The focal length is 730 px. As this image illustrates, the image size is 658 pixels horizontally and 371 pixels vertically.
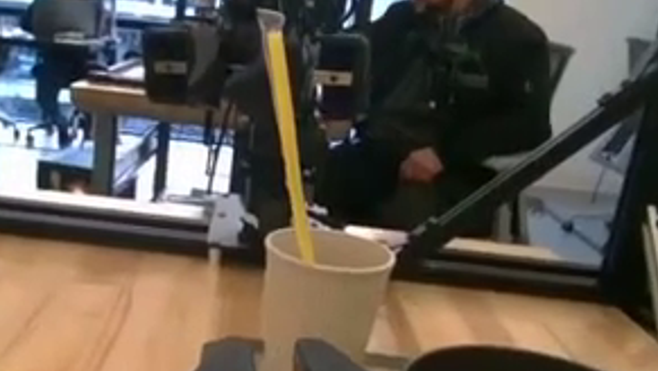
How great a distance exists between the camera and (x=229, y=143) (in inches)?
29.33

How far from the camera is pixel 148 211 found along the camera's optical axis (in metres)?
0.836

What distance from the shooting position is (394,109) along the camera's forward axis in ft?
6.855

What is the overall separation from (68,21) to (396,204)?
2.365m

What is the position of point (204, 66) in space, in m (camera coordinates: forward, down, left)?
(0.568, -0.091, 0.098)

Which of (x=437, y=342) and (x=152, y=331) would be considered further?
(x=437, y=342)

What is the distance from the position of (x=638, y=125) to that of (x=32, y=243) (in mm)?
613

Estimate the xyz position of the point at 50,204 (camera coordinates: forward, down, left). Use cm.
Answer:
(80.8, 2.1, 32.1)

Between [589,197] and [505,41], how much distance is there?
2.573 metres

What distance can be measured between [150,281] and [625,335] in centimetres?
44.5

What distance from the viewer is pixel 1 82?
3.846m

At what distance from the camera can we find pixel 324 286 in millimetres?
449

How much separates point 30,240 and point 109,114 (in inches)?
50.98

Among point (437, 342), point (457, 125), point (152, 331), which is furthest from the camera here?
point (457, 125)

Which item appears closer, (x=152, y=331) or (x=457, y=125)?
(x=152, y=331)

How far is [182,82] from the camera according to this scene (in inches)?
22.46

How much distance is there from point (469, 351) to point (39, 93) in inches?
145.32

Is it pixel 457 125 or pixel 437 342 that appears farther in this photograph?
pixel 457 125

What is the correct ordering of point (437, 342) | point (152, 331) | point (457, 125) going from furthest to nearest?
point (457, 125)
point (437, 342)
point (152, 331)

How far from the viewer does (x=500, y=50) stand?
1954 millimetres

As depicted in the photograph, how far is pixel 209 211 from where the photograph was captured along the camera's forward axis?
2.789 ft

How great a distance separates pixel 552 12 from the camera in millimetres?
4263

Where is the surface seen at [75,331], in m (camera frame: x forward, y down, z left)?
(0.539, 0.112, 0.196)
